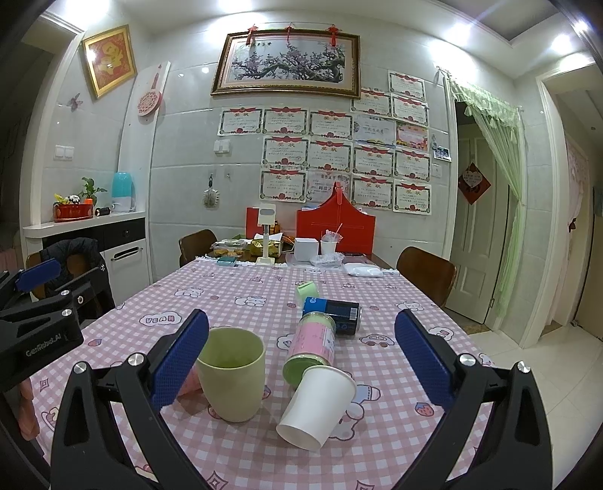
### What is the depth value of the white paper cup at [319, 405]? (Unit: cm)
Around 19.8 cm.

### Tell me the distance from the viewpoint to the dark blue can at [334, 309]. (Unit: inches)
It's roughly 17.0 in from the lens.

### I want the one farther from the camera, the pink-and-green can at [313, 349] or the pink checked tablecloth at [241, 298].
That's the pink checked tablecloth.

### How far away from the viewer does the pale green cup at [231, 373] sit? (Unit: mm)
It's 186 mm away.

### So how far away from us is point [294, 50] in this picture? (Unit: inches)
About 45.9 in from the camera.

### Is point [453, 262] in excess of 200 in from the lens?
Nope.

